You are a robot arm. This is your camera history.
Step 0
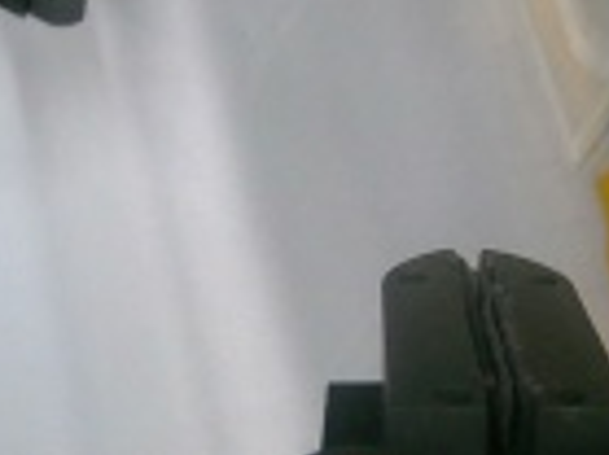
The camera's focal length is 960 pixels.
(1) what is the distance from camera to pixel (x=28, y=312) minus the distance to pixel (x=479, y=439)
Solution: 33.6 centimetres
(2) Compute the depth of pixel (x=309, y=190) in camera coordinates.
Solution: 43.1 centimetres
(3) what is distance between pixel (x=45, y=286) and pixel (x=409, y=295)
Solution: 32.5 centimetres
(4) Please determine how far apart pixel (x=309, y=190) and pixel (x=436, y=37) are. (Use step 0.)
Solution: 9.5 centimetres
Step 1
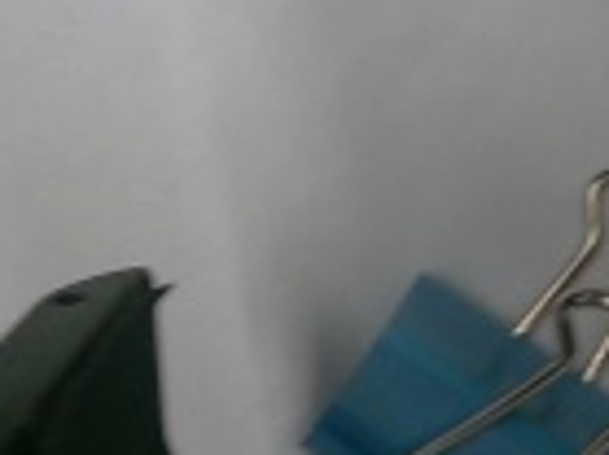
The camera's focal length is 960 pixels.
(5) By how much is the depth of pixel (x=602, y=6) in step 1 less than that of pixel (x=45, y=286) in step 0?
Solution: 29.4 centimetres
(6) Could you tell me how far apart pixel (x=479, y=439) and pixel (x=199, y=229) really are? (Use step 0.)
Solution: 35.0 centimetres
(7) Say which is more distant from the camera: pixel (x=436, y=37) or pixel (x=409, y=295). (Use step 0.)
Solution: Pixel (x=436, y=37)
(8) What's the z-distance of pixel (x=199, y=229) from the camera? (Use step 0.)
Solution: 42.7 centimetres
